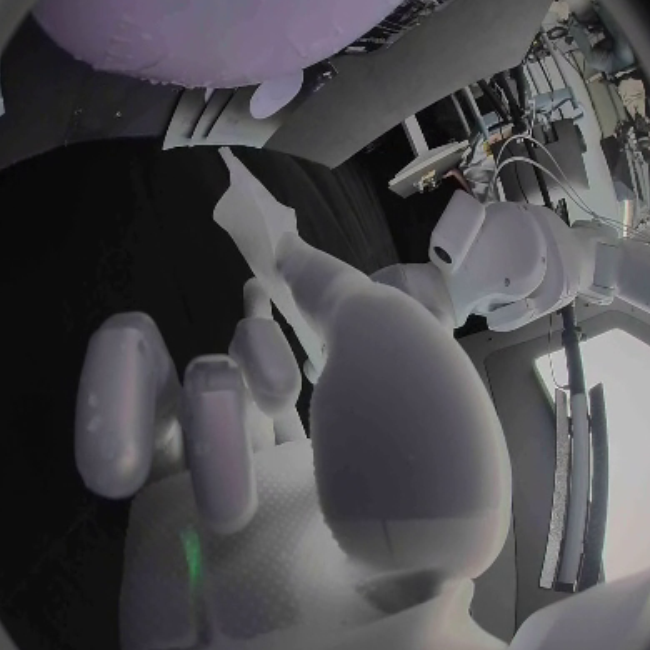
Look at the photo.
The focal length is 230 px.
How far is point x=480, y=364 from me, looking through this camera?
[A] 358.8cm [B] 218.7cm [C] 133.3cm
B
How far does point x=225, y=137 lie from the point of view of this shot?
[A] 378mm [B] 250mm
B
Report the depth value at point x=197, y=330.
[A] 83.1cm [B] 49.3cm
B
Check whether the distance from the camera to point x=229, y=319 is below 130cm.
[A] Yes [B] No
A
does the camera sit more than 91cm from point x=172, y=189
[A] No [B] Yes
A
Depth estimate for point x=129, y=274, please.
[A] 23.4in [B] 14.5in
B
